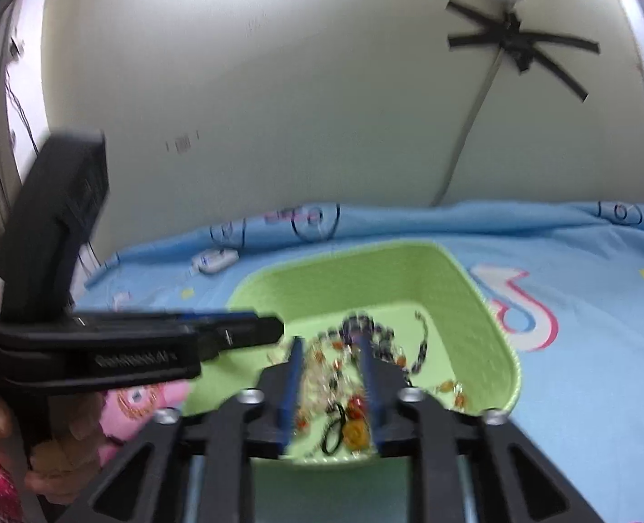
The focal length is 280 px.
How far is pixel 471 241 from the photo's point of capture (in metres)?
0.276

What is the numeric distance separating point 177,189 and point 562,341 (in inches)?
22.07

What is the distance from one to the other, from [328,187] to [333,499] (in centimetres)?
34.5

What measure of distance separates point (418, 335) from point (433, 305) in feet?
0.092

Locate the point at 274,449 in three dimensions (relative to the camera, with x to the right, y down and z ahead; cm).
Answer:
(-1.3, 4.9, 6.0)

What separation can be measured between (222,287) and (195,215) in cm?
18.8

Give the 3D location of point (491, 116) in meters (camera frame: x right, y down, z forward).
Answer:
(0.199, -0.175, 0.254)

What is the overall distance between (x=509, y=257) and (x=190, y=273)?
1.461ft

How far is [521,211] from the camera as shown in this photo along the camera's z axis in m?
0.259

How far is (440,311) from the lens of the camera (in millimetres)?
192

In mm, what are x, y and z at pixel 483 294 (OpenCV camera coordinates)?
(140, 27, 212)

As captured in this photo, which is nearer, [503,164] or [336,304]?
[336,304]

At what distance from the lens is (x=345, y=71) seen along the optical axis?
0.281m

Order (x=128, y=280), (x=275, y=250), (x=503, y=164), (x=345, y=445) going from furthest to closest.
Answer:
(x=128, y=280), (x=275, y=250), (x=503, y=164), (x=345, y=445)

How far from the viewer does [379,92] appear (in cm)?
28.4

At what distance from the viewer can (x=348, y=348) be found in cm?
19.7

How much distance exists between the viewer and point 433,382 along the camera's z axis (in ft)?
0.502

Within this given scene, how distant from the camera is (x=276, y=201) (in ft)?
1.320

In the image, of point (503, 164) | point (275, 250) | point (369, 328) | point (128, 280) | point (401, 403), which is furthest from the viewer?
point (128, 280)

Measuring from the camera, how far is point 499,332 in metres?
0.115

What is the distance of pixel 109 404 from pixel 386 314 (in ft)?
0.974

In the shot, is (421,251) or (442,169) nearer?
(421,251)

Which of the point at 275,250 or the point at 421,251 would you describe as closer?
the point at 421,251
